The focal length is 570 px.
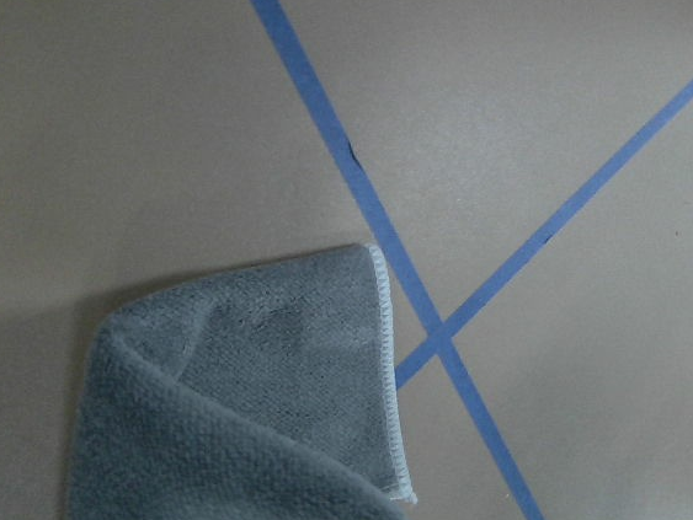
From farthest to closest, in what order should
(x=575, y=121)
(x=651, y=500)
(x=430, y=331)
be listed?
(x=651, y=500)
(x=575, y=121)
(x=430, y=331)

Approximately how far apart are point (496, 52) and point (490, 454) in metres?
0.203

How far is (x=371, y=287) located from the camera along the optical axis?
0.784 ft

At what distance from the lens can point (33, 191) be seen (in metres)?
0.182

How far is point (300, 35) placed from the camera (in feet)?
0.720

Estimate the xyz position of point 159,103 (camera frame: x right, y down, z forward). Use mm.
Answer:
(-64, -54, 197)

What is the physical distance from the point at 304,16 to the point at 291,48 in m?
0.014

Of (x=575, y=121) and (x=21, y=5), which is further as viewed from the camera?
(x=575, y=121)

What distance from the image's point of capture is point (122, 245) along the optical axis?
0.645 feet

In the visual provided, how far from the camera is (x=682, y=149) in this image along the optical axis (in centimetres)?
35.3

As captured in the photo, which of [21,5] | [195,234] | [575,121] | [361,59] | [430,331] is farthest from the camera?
[575,121]

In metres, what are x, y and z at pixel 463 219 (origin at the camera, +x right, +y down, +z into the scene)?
(0.056, -0.019, 0.271)

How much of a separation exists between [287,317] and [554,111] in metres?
0.179

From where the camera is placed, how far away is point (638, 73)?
322 mm

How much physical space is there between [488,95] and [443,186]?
0.050 metres

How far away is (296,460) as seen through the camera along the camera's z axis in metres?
0.183

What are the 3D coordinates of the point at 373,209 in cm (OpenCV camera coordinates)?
(1.2, -2.2, 24.5)

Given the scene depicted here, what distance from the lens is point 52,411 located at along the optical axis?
7.57 inches

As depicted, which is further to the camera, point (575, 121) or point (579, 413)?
point (579, 413)

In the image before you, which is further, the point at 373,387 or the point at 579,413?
the point at 579,413

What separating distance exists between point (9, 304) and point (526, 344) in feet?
0.781

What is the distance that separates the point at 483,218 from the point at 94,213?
0.568 feet

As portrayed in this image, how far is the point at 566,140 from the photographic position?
300 mm
